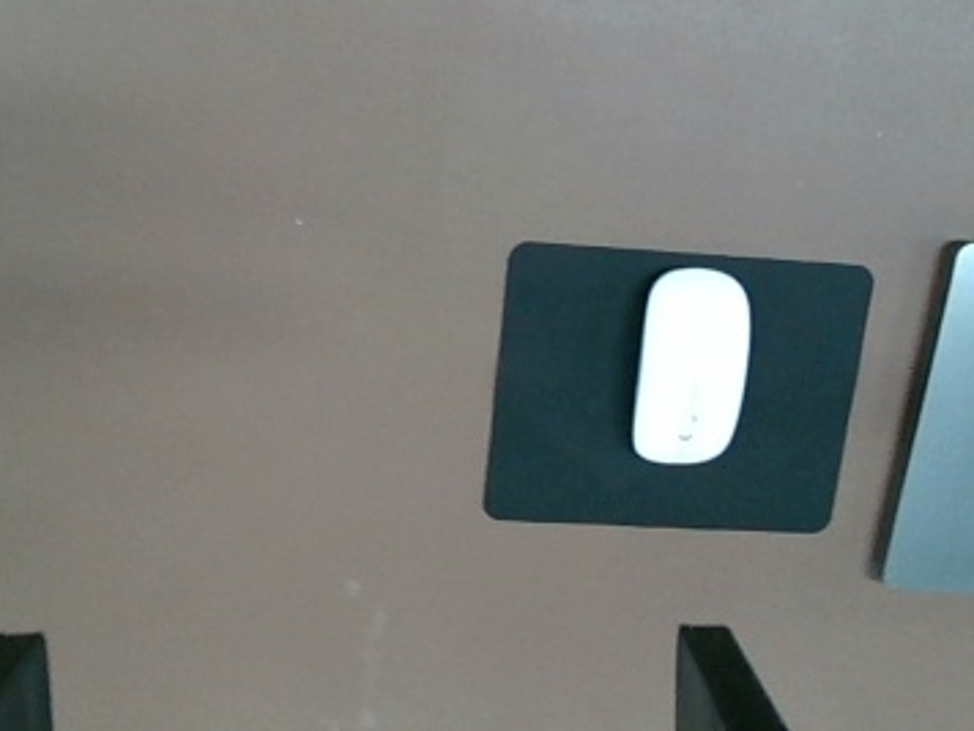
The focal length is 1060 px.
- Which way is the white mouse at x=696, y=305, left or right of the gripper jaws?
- right
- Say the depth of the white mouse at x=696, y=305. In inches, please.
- approximately 23 inches
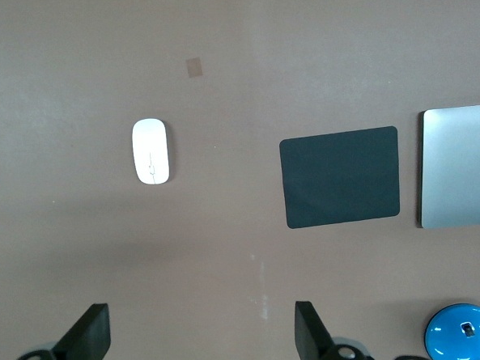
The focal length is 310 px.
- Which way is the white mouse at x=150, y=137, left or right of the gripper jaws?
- left
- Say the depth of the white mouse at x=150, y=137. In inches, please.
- approximately 21 inches
